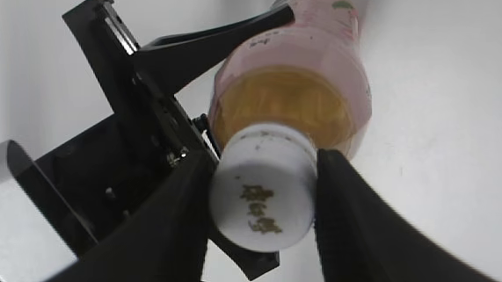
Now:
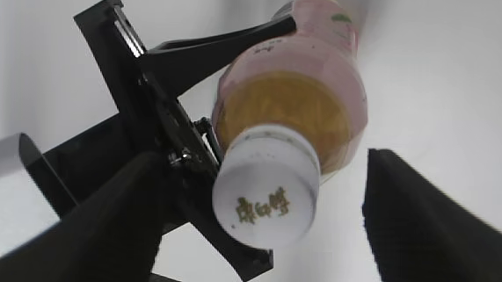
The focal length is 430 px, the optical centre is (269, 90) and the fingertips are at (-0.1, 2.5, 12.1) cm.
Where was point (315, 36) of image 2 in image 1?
[313, 26]
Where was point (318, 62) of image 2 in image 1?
[317, 54]
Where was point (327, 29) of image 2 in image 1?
[327, 17]
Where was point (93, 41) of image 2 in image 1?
[84, 40]
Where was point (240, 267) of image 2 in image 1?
[245, 268]
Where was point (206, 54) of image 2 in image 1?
[201, 49]
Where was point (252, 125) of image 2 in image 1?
[248, 124]
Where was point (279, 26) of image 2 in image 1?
[276, 17]
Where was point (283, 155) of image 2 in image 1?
[280, 156]
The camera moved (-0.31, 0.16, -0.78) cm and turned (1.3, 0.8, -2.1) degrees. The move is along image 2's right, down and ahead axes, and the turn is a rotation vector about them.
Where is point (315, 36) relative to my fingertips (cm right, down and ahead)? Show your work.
Match in image 1: (313, 26)
Lens distortion: small
With the camera's turn undone = (313, 26) rotated by (-1.3, -0.8, 2.1) degrees = (309, 38)
Shift in x = 309 - 315 = -6 px, too small to triangulate
Estimated depth ≈ 18.9 cm
Right of the camera = (x - centre x) × depth / focal length = (315 - 269) × 18.9 / 430 = 2.0 cm
Down from the camera = (y - centre y) × depth / focal length = (36 - 90) × 18.9 / 430 = -2.4 cm
From the fingertips = (right, down, depth) - fingertips = (2.0, -2.4, 18.9) - (-0.1, 2.5, 12.1) = (2.1, -4.9, 6.8) cm
Between the fingers? no
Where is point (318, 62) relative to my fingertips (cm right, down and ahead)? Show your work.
Match in image 1: (317, 54)
Lens distortion: small
With the camera's turn undone = (317, 54) rotated by (-1.3, -0.8, 2.1) degrees = (312, 66)
Shift in x = 312 - 318 = -6 px, too small to triangulate
Estimated depth ≈ 16.2 cm
Right of the camera = (x - centre x) × depth / focal length = (318 - 269) × 16.2 / 430 = 1.8 cm
Down from the camera = (y - centre y) × depth / focal length = (62 - 90) × 16.2 / 430 = -1.1 cm
From the fingertips = (right, down, depth) - fingertips = (1.8, -1.1, 16.2) - (-0.1, 2.5, 12.1) = (1.9, -3.6, 4.1) cm
Between the fingers? no
